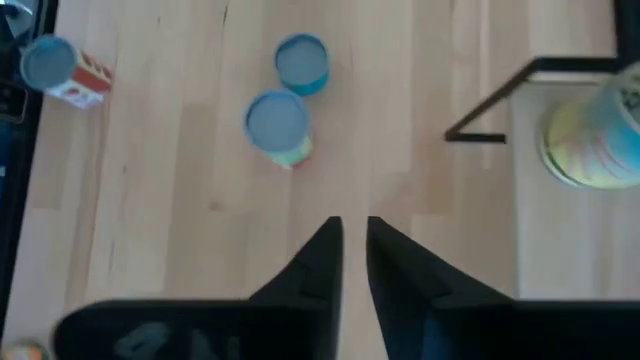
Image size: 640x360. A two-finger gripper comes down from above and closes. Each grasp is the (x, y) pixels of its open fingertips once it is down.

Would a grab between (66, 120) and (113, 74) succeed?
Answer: No

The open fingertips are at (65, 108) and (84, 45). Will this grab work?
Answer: Yes

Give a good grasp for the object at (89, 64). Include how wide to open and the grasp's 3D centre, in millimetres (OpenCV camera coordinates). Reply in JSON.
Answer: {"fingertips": [[52, 105], [90, 46]], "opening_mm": 85, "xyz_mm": [-300, -125, 387]}

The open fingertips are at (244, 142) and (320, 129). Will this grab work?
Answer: Yes

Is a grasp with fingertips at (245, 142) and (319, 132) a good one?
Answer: Yes

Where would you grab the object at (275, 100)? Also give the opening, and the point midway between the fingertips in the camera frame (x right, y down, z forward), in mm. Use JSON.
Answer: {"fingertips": [[247, 151], [316, 110]], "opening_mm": 83, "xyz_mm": [-39, -50, 335]}

